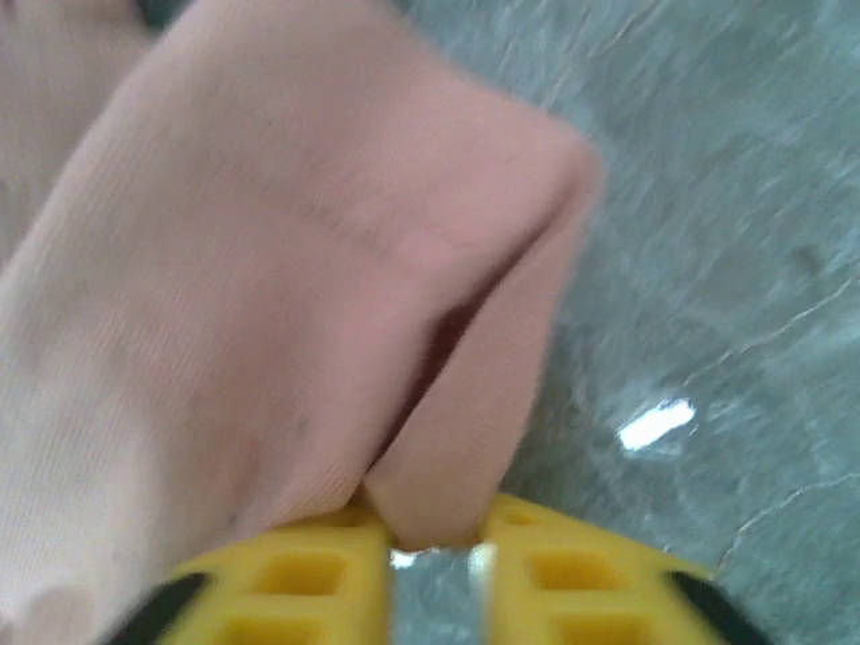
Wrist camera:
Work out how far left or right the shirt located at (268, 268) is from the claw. Left by 2.7 cm.
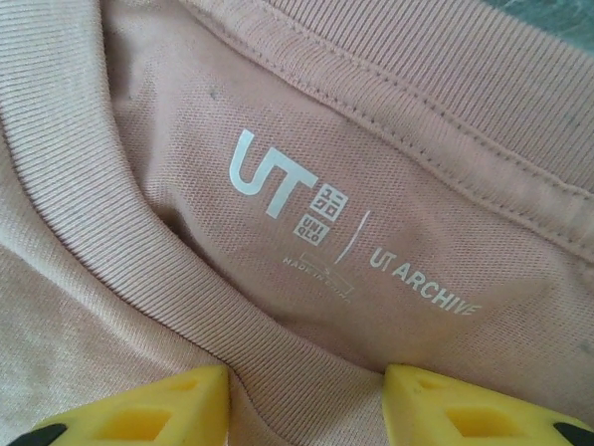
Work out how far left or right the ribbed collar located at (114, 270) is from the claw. Left by 4.3 cm.
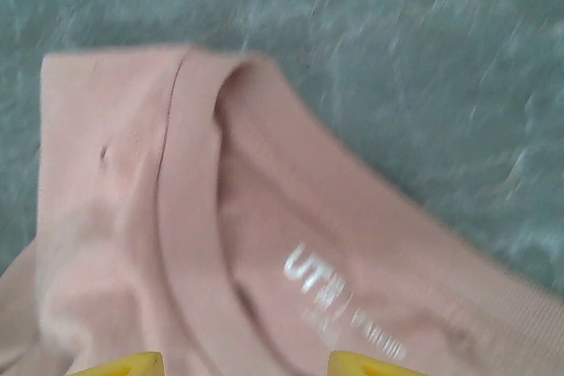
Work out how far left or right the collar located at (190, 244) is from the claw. Left by 2.2 cm.
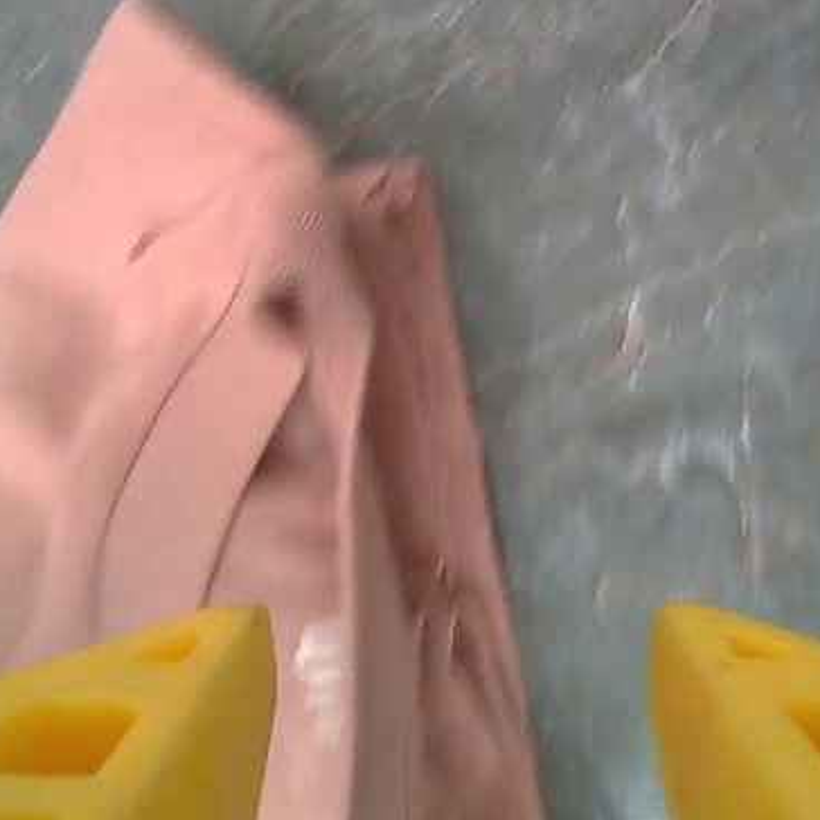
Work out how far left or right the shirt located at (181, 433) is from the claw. Left by 5.6 cm.
